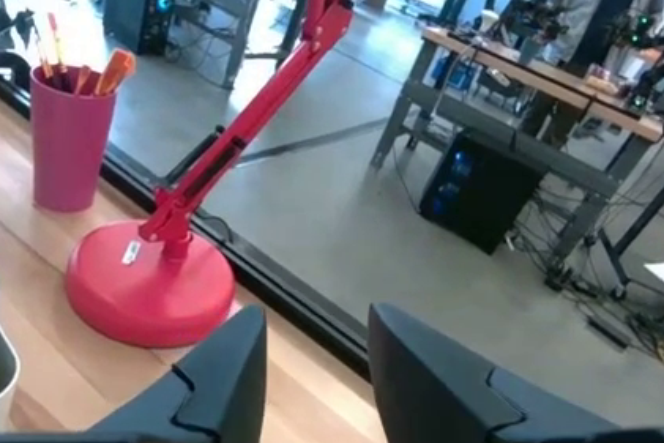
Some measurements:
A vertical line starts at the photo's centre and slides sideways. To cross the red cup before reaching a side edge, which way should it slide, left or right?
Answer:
left
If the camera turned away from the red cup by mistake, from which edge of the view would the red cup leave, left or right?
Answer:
left
